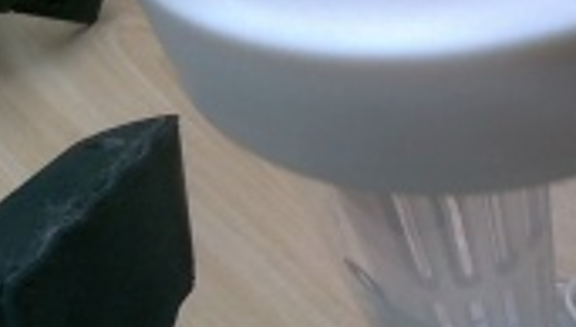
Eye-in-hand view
> What's the distance from my viewpoint to the point at (382,112) in centimetres?
6.5 centimetres.
> Camera-to-point at (274,257) range in centimetres?
25.7 centimetres.
> If I'm looking through this camera, how far away is the point at (79,99) in centimetres?
34.4 centimetres.
> Need depth of the point at (409,156) from the camera. Use centimetres.
6.8 centimetres.
> What's the depth of the point at (149,244) in this frame in centimetres?
8.4 centimetres.
